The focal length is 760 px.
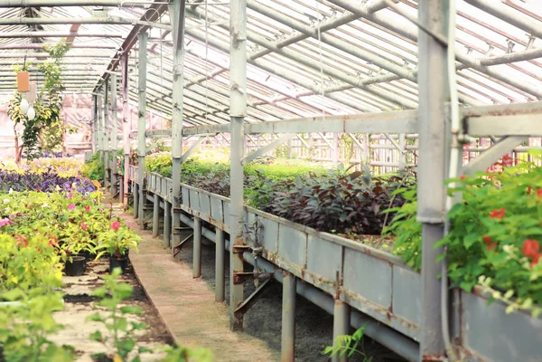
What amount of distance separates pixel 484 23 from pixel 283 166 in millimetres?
2853

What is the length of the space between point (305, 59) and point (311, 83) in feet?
5.03

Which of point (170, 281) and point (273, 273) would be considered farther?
point (170, 281)

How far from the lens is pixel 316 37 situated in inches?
391

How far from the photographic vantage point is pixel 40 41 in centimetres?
1956

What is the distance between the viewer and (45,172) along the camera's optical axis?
554 inches

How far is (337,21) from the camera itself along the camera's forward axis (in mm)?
9031

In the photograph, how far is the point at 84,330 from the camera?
5.59 meters

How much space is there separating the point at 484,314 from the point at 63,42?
49.8ft

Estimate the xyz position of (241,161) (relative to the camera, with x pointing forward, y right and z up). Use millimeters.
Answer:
(6297, -244, 161)

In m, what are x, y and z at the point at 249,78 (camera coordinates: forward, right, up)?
(15.02, -0.42, 2.03)

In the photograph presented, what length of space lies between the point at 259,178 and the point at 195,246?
173 centimetres

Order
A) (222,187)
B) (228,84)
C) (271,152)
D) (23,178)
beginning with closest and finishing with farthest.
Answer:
(222,187)
(23,178)
(228,84)
(271,152)

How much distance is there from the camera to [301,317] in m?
6.65

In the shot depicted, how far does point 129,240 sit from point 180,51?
275 centimetres

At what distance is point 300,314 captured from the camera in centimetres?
673

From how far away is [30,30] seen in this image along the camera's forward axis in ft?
57.0

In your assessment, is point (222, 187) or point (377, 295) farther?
point (222, 187)

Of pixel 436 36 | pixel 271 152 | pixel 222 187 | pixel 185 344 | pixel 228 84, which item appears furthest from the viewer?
pixel 271 152

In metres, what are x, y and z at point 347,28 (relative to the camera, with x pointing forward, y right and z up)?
(9.66, 0.97, 1.94)

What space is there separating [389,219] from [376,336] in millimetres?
920

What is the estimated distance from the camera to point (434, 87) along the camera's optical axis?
3.09 meters
